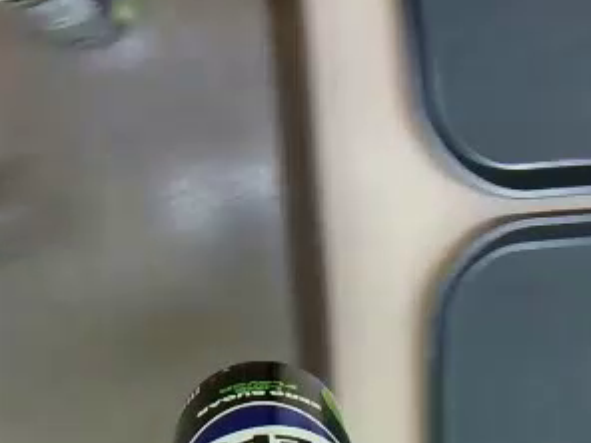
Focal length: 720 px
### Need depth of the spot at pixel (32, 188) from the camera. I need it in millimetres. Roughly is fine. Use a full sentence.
The range from the camera to the spot at pixel (32, 188) is 329mm.

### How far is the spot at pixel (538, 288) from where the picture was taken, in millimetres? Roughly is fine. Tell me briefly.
The scene depth at the spot at pixel (538, 288) is 334mm.

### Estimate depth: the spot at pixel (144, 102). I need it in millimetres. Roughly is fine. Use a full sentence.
As far as I can tell, the spot at pixel (144, 102) is 337mm from the camera.

